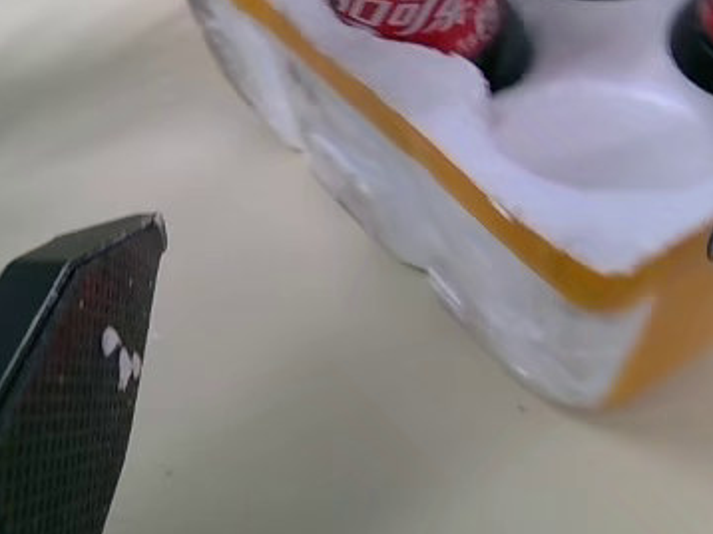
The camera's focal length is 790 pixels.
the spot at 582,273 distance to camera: 0.176 m
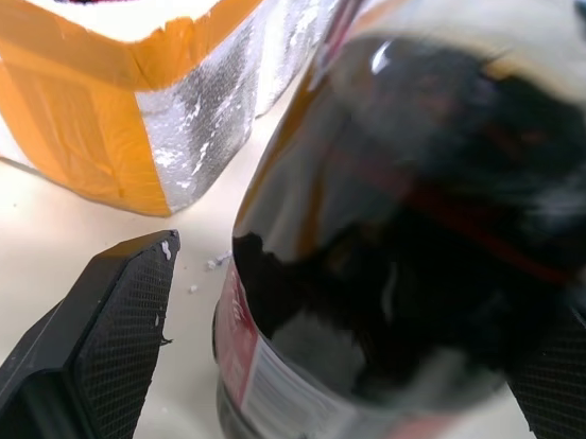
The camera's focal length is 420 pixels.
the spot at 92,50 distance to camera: 0.108 m
